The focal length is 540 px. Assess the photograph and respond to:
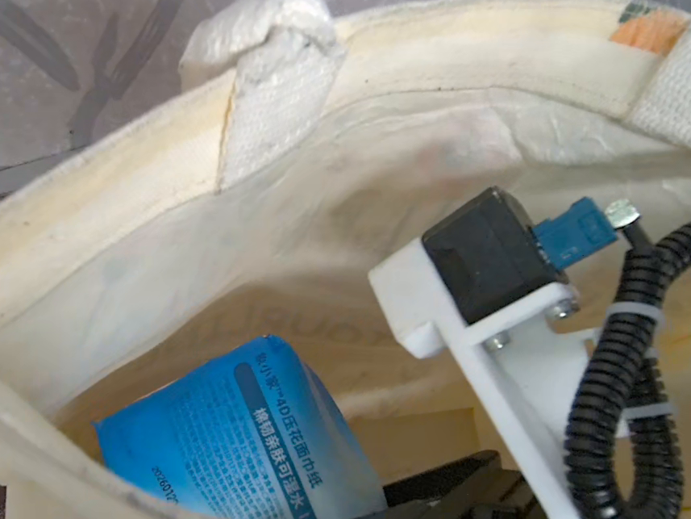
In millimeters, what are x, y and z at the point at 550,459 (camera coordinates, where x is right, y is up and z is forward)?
(50, -48, 151)

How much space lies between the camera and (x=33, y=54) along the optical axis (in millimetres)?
343

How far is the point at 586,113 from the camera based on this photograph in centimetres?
20.6

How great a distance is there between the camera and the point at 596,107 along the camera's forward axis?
8.04 inches

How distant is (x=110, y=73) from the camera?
1.294ft

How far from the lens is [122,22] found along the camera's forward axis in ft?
1.207

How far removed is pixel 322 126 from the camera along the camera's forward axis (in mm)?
166

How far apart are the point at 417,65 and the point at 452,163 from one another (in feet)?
0.178

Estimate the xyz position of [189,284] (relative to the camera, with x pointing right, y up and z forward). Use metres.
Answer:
(-0.053, -0.008, 0.177)

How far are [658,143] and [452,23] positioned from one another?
0.089m

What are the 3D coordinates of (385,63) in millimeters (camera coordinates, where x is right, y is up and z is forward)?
(9, 49, 158)

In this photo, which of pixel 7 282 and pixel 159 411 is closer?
pixel 7 282

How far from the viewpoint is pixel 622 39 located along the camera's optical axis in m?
0.195

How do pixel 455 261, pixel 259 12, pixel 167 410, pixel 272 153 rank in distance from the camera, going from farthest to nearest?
pixel 167 410 → pixel 455 261 → pixel 272 153 → pixel 259 12

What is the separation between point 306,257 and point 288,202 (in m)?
0.048

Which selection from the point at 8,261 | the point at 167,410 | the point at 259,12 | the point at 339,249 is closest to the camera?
the point at 8,261

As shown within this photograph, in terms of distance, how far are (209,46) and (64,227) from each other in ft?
0.155

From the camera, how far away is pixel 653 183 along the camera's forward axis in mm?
218

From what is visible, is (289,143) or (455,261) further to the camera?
(455,261)

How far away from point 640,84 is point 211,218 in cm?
14.1

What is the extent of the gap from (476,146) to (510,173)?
0.018 m

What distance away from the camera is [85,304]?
128 millimetres

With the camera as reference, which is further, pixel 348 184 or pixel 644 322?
pixel 348 184
